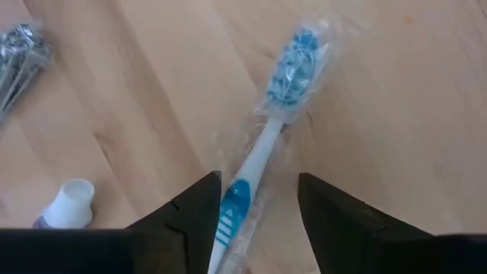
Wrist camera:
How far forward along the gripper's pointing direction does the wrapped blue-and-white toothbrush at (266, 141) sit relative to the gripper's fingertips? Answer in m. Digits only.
0.007
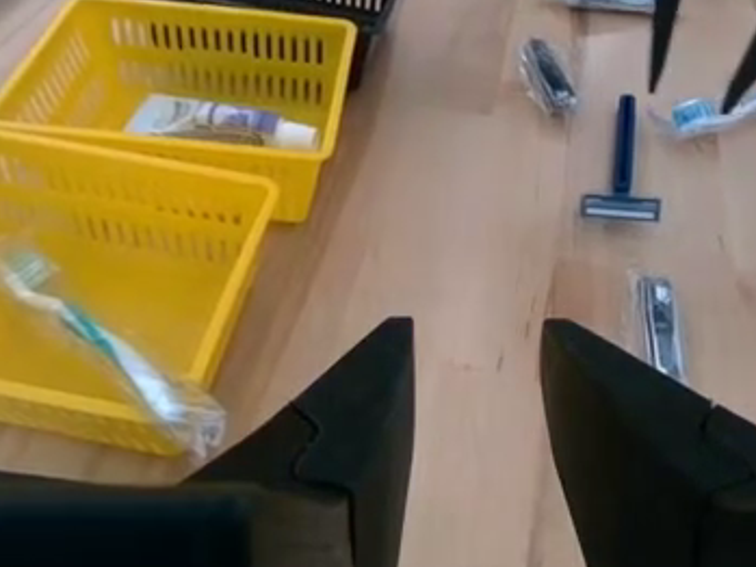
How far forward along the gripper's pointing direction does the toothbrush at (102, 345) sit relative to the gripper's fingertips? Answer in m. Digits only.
0.110
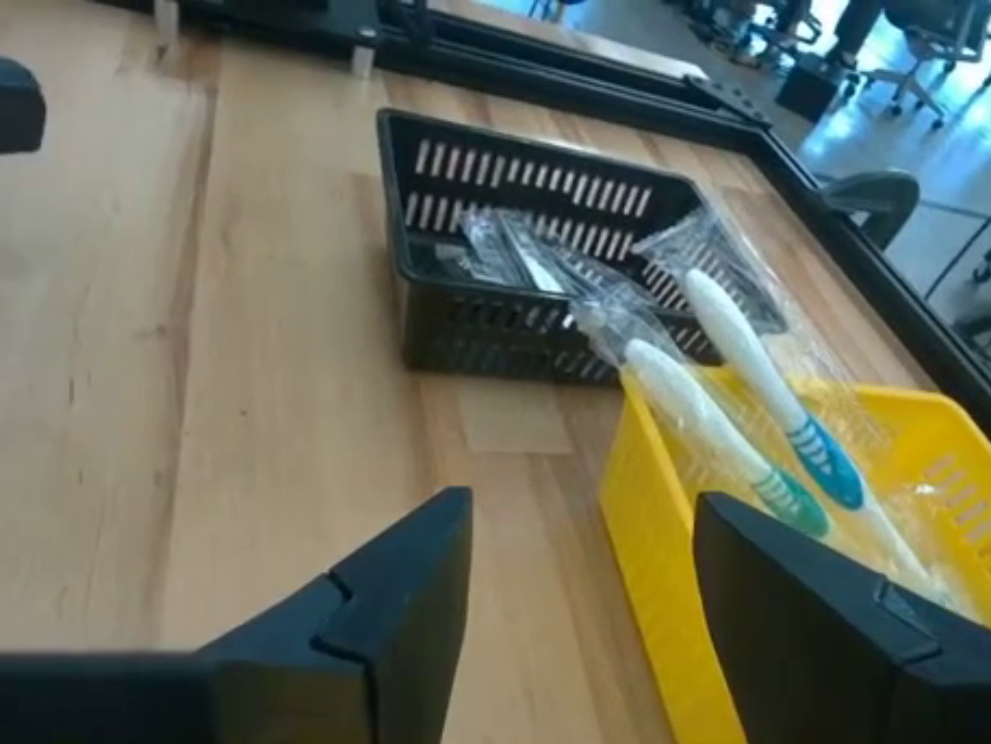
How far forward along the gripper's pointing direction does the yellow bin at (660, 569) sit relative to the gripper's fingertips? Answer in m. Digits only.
0.074
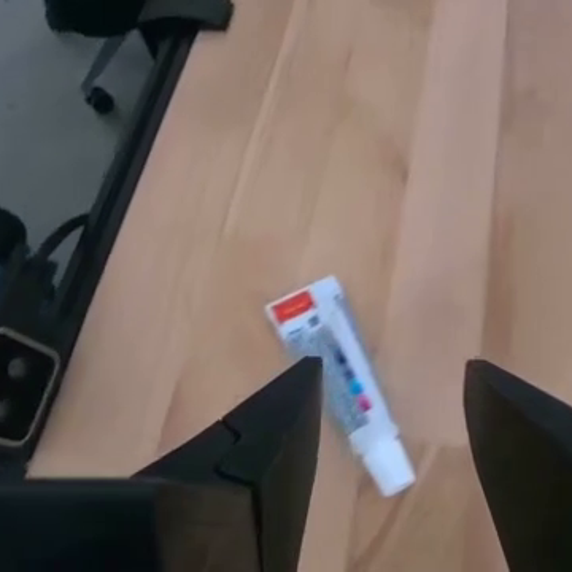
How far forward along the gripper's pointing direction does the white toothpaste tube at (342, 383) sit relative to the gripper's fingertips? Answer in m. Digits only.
0.092
